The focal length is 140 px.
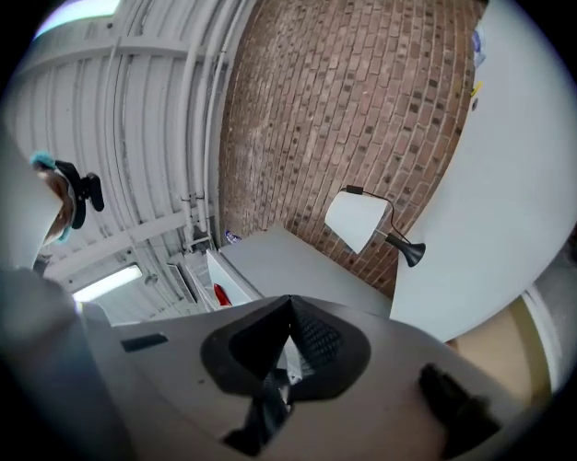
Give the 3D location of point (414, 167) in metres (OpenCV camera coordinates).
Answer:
(0.601, -0.297, 0.493)

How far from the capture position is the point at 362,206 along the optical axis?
42.0 cm

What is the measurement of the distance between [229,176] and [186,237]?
110.8cm

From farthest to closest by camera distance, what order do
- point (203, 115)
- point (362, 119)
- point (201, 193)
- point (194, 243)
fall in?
point (194, 243)
point (201, 193)
point (203, 115)
point (362, 119)

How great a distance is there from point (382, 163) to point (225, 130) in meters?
1.475

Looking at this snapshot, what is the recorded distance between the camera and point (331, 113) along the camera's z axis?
2.043ft

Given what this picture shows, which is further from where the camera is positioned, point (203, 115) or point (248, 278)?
point (203, 115)

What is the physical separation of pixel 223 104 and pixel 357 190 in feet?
5.287

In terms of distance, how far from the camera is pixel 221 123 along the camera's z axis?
119.6 cm

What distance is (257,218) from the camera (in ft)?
4.357

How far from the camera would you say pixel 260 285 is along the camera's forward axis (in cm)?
61.3

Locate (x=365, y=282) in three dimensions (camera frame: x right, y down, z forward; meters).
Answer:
(0.480, 0.331, 0.779)

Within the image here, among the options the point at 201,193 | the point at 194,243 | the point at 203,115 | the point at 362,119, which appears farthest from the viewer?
the point at 194,243

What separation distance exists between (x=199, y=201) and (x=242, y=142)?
869mm

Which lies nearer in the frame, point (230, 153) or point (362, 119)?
point (362, 119)

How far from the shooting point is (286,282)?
0.663 meters

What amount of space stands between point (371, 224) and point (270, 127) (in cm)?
97.7

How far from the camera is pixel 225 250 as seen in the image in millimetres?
724

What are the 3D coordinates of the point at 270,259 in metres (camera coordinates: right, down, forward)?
(-0.101, 0.161, 0.770)

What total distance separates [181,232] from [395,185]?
256.8 centimetres

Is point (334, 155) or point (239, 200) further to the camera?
point (239, 200)

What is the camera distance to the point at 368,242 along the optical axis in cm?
76.8

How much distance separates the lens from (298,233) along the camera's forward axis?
3.558ft
